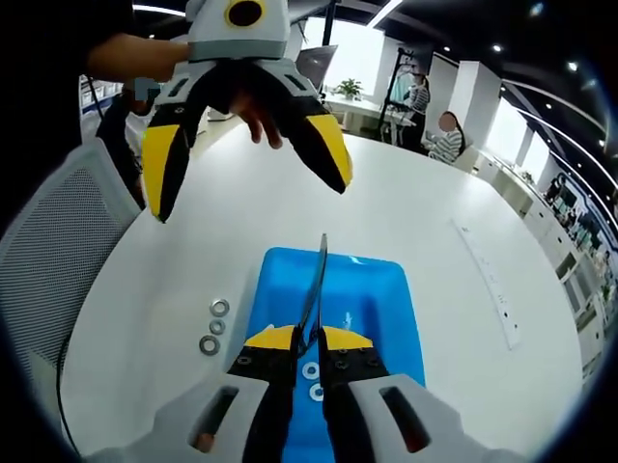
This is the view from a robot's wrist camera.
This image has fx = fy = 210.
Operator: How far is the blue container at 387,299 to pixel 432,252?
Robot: 155 mm
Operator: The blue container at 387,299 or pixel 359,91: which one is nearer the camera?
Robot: the blue container at 387,299
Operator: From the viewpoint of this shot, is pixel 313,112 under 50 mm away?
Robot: no
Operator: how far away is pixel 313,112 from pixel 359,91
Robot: 3218 mm
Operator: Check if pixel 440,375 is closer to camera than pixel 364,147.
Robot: yes
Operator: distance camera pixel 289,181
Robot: 356 mm
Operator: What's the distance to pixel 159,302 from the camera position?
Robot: 159 mm
